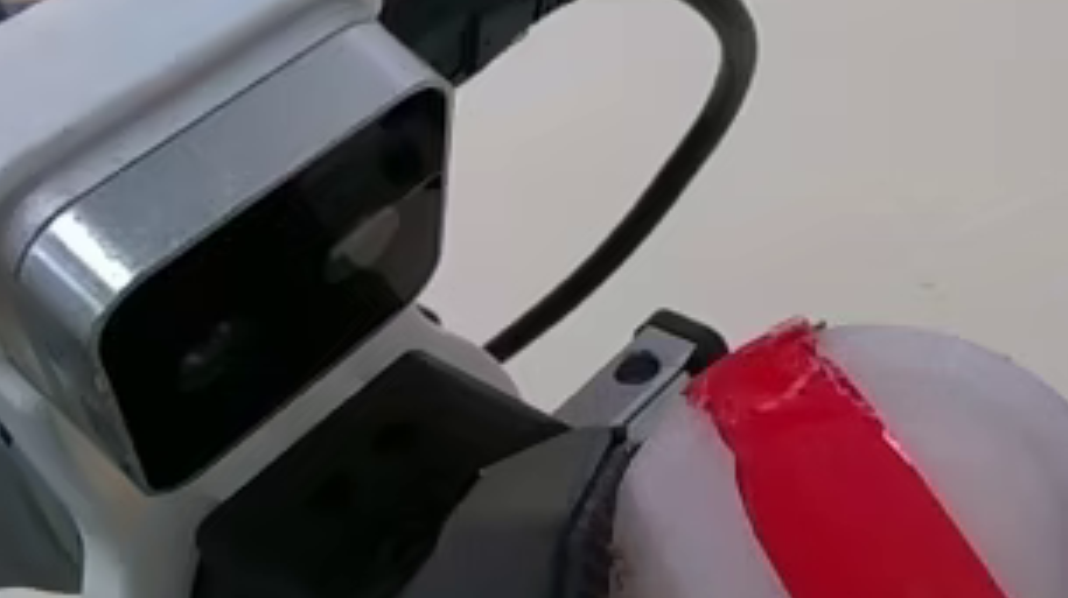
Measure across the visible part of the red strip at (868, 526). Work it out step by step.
Real span: about 1.1 cm
Endpoints: (785, 582), (927, 487)
Span in the image = sqrt((927 - 785)^2 + (582 - 487)^2) = 171 px
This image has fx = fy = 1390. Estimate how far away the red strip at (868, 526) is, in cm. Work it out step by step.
Depth = focal length * real span / span in the image = 1390 * 1.1 / 171 = 8.9 cm
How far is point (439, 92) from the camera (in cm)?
13.4
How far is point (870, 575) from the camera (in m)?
0.08
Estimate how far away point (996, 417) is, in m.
0.09
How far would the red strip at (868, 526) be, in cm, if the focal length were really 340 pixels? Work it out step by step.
Depth = focal length * real span / span in the image = 340 * 1.1 / 171 = 2.2 cm
